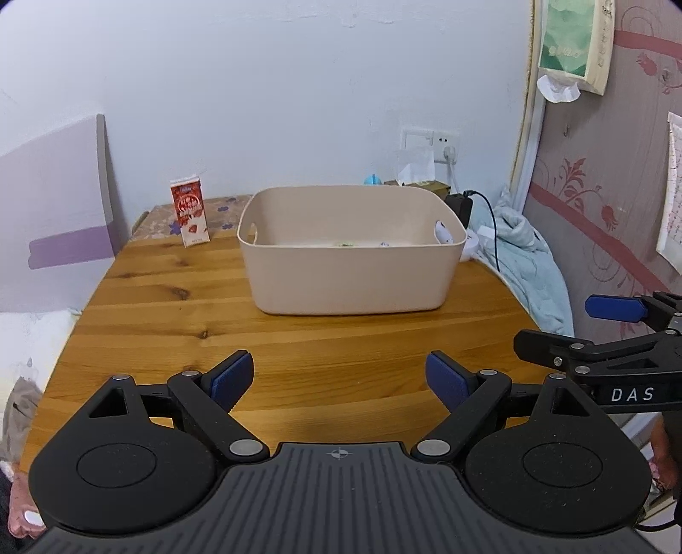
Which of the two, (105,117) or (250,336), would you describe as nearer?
(250,336)

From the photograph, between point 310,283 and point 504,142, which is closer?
point 310,283

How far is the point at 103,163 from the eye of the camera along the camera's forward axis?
24.27 inches

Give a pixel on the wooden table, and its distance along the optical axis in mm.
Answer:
[171, 324], 408 mm

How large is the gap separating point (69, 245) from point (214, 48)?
2.132ft

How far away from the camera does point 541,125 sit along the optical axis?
0.72 meters

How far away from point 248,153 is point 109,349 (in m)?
0.57

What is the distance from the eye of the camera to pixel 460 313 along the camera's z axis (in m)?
0.45

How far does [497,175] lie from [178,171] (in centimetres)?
93.2

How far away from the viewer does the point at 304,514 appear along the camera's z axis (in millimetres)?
43

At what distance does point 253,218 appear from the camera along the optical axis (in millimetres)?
471

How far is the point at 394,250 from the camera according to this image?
35.8cm

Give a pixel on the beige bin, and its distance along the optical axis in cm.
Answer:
[352, 256], 35.9 cm

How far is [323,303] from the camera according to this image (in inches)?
16.09

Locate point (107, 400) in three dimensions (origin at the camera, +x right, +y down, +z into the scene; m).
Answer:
(-0.070, 0.036, 0.071)

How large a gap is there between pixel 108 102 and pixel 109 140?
11.0cm

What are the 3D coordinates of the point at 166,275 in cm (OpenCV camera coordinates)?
(-30.7, -0.7, 50.3)

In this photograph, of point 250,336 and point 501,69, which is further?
point 501,69

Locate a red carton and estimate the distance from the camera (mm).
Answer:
[190,217], 551 mm

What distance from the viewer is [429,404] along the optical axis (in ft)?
1.06
